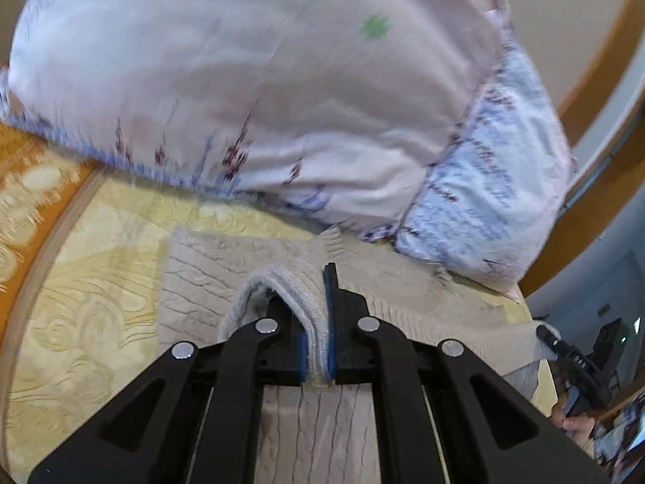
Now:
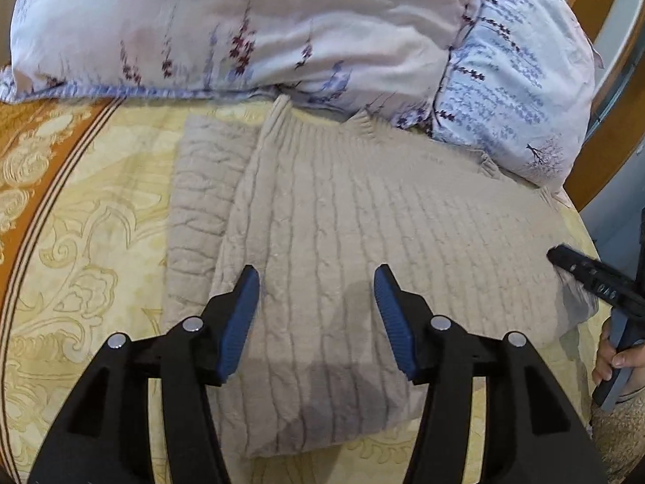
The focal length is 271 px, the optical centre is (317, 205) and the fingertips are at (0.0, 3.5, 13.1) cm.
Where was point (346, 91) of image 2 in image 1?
[323, 210]
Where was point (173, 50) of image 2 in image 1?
[168, 144]
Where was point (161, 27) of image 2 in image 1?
[160, 120]
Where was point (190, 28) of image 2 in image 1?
[188, 127]
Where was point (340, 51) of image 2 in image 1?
[326, 177]
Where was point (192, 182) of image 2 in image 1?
[178, 304]
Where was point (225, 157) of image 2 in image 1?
[207, 282]
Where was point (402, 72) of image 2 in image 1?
[379, 196]
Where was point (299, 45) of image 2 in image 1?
[289, 162]
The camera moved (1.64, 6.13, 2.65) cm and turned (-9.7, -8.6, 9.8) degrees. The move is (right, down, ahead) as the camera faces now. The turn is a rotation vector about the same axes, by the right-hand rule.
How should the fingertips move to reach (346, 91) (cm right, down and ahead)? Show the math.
Same point in image 1: (323, 210)
Lens distortion: too large to triangulate
Estimated depth: about 23.9 cm
Right of the camera: about 2.7 cm
Down from the camera: about -10.8 cm
From the fingertips = (right, down, depth) - fingertips = (2.7, -10.8, 23.9) - (0.0, 3.5, 13.1) = (2.7, -14.3, 10.8) cm
If I closed now, would that point be between the fingertips? no
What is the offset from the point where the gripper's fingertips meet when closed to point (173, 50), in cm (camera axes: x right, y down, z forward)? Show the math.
Same point in image 1: (168, 144)
Lens distortion: too large to triangulate
Estimated depth: about 16.8 cm
Right of the camera: about -11.5 cm
Down from the camera: about -12.4 cm
From the fingertips = (right, down, depth) - fingertips = (-11.5, -12.4, 16.8) - (0.0, 3.5, 13.1) = (-11.5, -15.9, 3.7) cm
If I closed now, would that point be between the fingertips? no
